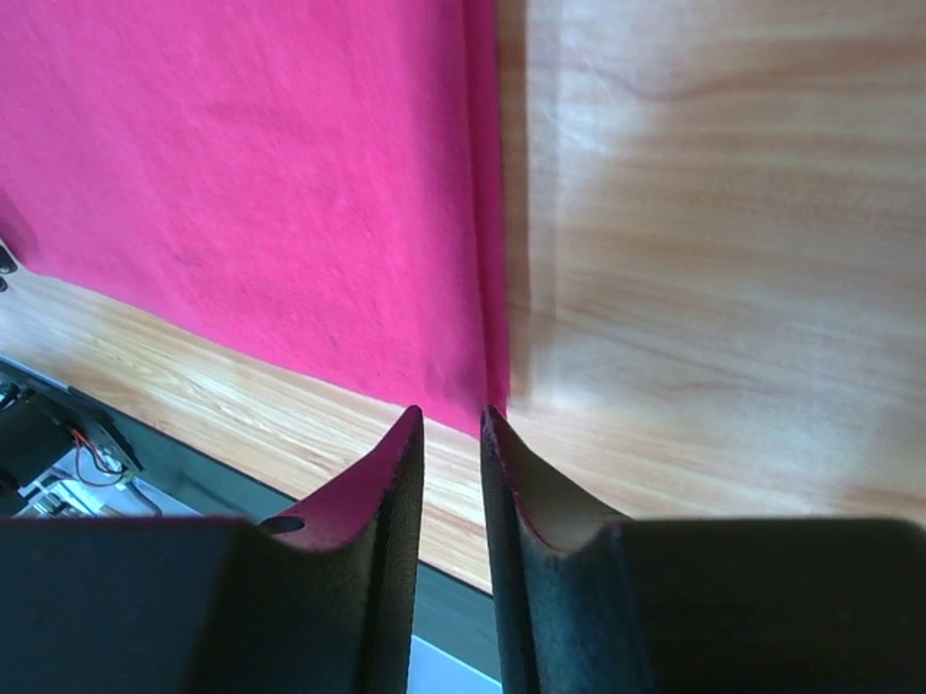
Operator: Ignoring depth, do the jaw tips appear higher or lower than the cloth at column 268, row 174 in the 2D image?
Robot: The jaw tips are lower in the 2D image.
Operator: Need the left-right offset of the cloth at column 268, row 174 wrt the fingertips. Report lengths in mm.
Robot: Roughly 47 mm left.
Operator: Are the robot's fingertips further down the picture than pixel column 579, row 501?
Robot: No.
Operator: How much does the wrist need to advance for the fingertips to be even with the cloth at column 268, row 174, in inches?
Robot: Still 1.7 in.
